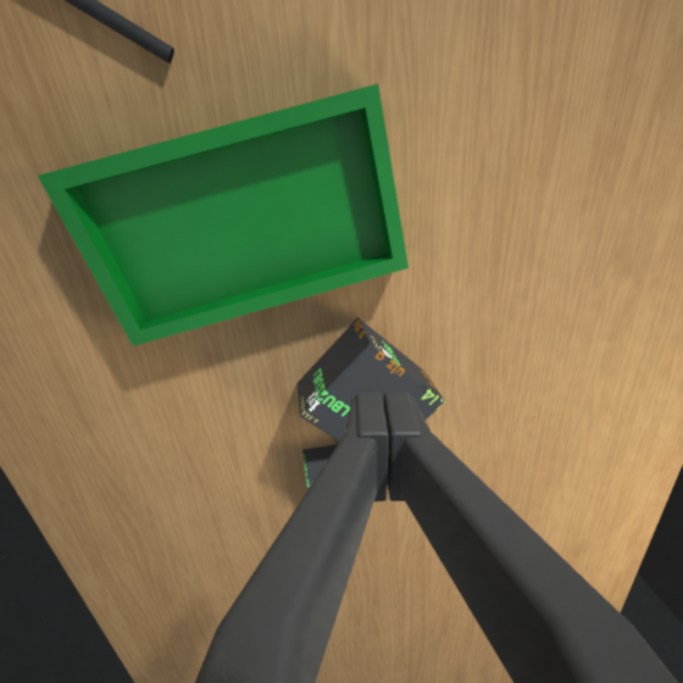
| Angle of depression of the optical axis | 63° |
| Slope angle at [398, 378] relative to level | 0° |
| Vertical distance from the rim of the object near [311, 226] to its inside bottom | 1.2 centimetres |
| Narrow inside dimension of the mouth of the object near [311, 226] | 7.0 centimetres |
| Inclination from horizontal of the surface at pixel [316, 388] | 90° |
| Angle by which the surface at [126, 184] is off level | 0° |
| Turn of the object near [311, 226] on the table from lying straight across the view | 14° |
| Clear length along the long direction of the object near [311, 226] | 13.6 centimetres |
